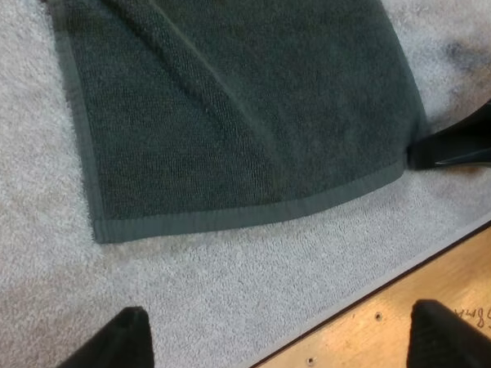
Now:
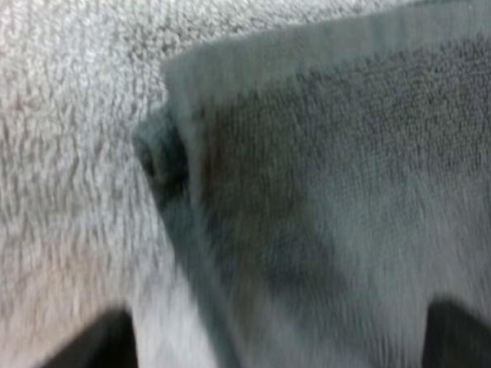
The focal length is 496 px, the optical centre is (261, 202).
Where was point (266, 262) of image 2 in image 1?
[76, 26]
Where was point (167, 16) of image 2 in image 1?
out of view
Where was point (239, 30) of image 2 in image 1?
out of view
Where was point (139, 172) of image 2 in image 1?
out of view
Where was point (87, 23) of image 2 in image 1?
out of view
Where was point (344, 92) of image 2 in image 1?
out of view
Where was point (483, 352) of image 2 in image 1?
on the gripper
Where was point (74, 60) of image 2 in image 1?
out of view
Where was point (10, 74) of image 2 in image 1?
out of view
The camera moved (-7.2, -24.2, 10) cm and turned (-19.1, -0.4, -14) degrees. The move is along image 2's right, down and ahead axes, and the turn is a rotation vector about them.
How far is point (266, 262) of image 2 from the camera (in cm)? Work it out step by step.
Match in image 1: (76, 26)
Lens distortion: small
Without the rotation = (76, 26) rotated by (19.1, 0.4, 14) degrees = (121, -245)
Parallax in y = -245 - 262 = -507 px
Pixels from centre = -245 - 202 = -447 px
Depth = (focal length * move down - pixels from centre * move ahead) / parallax = (496 * (-24.2) - (-447) * 10) / (-507) = (-12003.2 - (-4470)) / (-507) = -7533.2 / (-507) = 14.9 cm
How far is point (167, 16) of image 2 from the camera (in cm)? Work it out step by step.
Match in image 1: out of view, so can't triangulate
Depth by eye: about 12.4 cm
